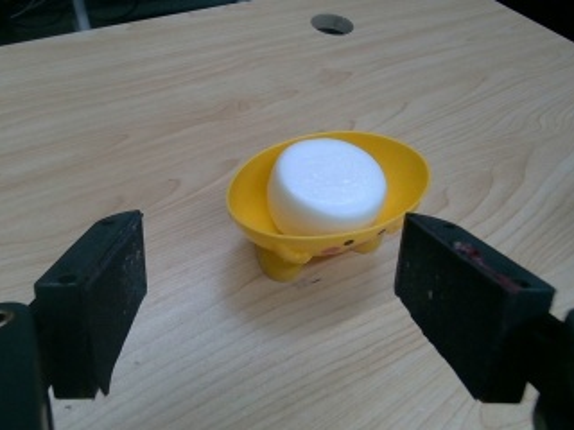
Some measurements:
Prompt: What's the minimum gripper opening that fits around the white soap bar? No need to be exact.
Response: roughly 64 millimeters

Prompt: Looking at this photo, what's the depth of the white soap bar? No need to be exact.
Response: I'd say 210 millimeters.

Prompt: Checking: how far is the yellow dish from my camera right now? No need to be exact.
Response: Roughly 207 millimeters.

